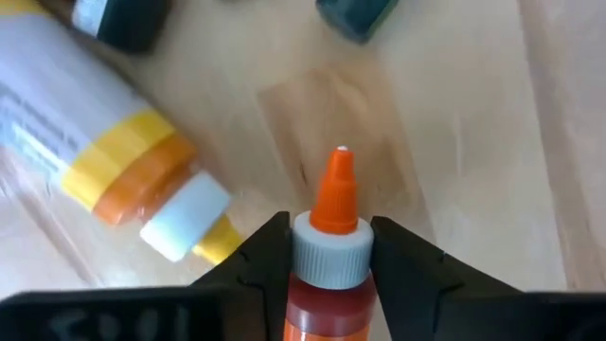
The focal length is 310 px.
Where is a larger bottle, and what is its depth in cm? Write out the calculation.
Location: (89, 132)
Edge pixels: (61, 187), (141, 98)
Apparent span = sqrt((141 - 61)**2 + (187 - 98)**2) = 120 px
True span ~ 3.3 cm
Depth = focal length * true span / apparent span = 310 * 3.3 / 120 = 8.5 cm
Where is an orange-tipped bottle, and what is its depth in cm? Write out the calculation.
Location: (331, 290)
Edge pixels: (294, 242), (371, 248)
Apparent span = sqrt((371 - 294)**2 + (248 - 242)**2) = 77 px
True span ~ 2.3 cm
Depth = focal length * true span / apparent span = 310 * 2.3 / 77 = 9.3 cm
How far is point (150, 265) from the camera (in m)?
0.126
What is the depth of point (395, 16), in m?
0.095
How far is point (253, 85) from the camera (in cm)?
10.3
